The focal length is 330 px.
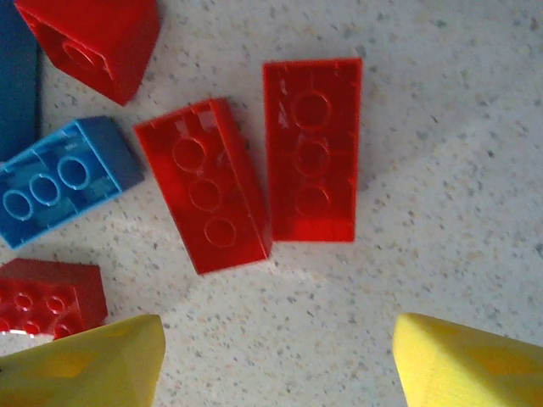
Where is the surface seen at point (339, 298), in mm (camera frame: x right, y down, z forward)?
(32, 44, 160)

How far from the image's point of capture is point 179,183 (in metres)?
0.126

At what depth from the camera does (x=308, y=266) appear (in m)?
0.156

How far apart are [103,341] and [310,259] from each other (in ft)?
0.323

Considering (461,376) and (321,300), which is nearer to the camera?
(461,376)

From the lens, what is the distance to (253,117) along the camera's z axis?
0.444 feet

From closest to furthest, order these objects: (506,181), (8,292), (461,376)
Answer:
(461,376)
(506,181)
(8,292)

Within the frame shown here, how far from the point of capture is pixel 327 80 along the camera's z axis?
0.106 metres

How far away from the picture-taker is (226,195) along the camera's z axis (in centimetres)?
12.7

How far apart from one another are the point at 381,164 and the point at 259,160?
0.050 metres

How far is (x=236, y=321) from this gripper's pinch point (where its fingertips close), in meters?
0.086

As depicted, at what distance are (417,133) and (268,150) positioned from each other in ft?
0.198

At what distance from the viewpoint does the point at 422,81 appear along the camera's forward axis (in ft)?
0.405

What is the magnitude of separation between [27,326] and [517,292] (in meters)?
0.231

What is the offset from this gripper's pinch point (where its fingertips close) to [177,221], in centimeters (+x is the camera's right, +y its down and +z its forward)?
(-3.9, -2.9, 3.8)

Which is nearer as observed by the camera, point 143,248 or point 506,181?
point 506,181

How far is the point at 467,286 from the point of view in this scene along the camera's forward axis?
0.150m

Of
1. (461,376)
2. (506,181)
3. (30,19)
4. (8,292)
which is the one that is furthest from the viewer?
(8,292)

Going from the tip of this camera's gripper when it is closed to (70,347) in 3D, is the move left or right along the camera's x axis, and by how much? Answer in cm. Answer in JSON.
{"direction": "left", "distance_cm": 4.5}

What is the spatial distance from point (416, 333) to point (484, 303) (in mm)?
97

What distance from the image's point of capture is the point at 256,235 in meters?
0.129

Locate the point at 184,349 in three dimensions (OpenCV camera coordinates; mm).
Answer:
(-49, 79, 183)

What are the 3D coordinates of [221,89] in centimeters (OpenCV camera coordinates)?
(-2.0, -4.7, 13.3)

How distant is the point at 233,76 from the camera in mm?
131

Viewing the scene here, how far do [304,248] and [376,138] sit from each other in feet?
0.188

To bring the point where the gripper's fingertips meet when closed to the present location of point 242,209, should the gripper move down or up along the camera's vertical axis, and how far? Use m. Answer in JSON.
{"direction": "up", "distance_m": 0.033}

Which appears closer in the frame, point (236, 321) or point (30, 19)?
point (30, 19)
